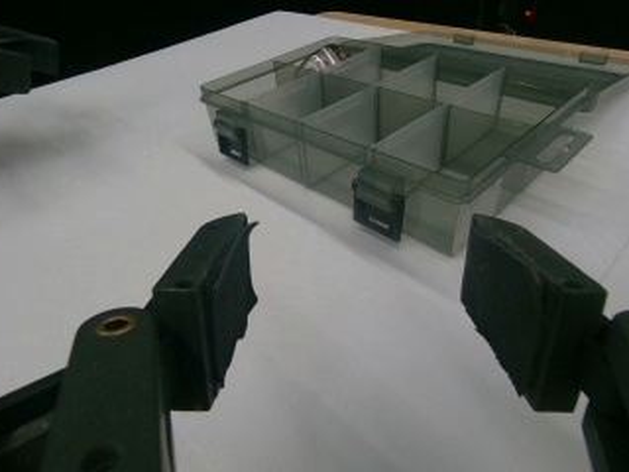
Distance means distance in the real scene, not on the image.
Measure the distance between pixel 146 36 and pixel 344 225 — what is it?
25.89 inches

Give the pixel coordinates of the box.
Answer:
(419, 118)

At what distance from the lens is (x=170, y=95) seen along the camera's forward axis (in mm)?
388

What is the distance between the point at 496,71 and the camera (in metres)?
0.25

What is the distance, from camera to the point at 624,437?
6.3 cm

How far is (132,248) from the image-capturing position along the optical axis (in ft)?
0.73

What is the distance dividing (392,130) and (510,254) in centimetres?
19.1

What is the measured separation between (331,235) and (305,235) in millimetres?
13

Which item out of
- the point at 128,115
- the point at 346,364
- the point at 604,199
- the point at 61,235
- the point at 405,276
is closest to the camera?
the point at 346,364

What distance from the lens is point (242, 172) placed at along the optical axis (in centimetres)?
27.0

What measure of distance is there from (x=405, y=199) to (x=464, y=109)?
68 mm

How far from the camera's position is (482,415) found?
0.14 metres

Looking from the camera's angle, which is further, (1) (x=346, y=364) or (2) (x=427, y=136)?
(2) (x=427, y=136)

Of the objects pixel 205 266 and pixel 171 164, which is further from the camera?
pixel 171 164

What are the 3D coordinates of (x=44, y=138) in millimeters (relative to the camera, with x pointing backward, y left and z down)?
(-341, 214, -77)

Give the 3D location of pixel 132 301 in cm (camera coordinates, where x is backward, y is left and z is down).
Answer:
(-19.2, 8.1, 2.9)

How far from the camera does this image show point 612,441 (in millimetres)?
64

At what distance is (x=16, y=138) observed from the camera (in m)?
0.34
